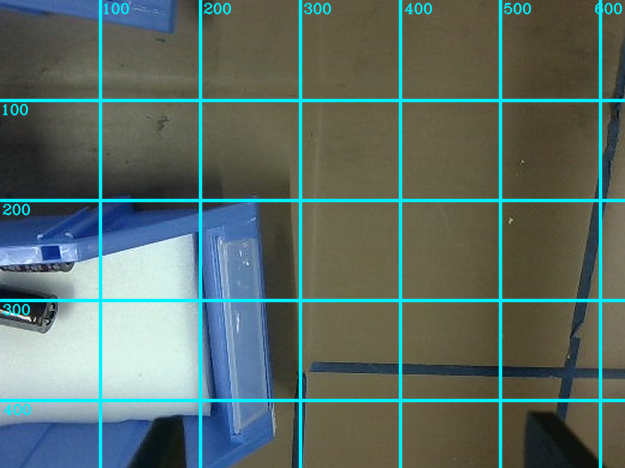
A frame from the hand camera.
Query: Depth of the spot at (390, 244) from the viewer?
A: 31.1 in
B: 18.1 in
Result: B
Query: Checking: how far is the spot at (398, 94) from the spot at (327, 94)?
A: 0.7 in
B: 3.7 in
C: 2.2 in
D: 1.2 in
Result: C
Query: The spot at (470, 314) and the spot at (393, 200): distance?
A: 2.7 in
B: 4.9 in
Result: B
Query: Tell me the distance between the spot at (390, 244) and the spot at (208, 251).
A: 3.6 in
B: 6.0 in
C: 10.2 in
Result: B
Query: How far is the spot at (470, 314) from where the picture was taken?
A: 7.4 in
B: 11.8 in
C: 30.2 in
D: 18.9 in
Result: D
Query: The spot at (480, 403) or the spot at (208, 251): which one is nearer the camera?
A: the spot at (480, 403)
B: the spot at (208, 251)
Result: B
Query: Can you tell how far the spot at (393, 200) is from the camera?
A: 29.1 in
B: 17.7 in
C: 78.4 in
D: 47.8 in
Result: B
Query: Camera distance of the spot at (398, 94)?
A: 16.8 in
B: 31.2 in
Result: A
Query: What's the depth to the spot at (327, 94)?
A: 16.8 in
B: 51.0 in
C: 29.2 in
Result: A
